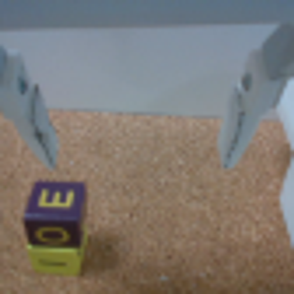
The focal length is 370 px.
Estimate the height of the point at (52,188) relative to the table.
Approximately 69 millimeters
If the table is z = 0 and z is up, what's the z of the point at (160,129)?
Approximately 0 millimeters
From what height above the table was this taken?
Approximately 268 millimeters
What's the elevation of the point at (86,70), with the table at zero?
Approximately 46 millimeters
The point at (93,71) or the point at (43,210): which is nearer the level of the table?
The point at (93,71)
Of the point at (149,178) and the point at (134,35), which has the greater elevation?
The point at (134,35)
